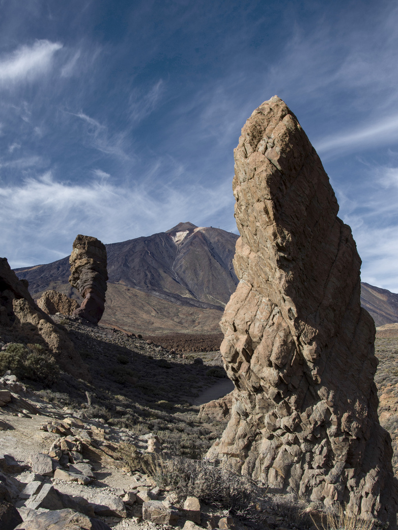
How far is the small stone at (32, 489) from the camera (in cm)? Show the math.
Endpoints: (18, 496), (42, 483)
True span ≈ 28.9 cm
Apparent span = √((42 - 18)² + (496 - 483)²) = 27 px
Focal length ≈ 370 px
Depth = focal length × true span / apparent span = 370 × 28.9 / 27 = 396.0 cm
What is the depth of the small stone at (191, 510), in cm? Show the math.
Endpoints: (193, 496), (193, 522)
True span ≈ 29.3 cm
Apparent span = 522 - 496 = 26 px
Depth = focal length × true span / apparent span = 370 × 29.3 / 26 = 417.0 cm
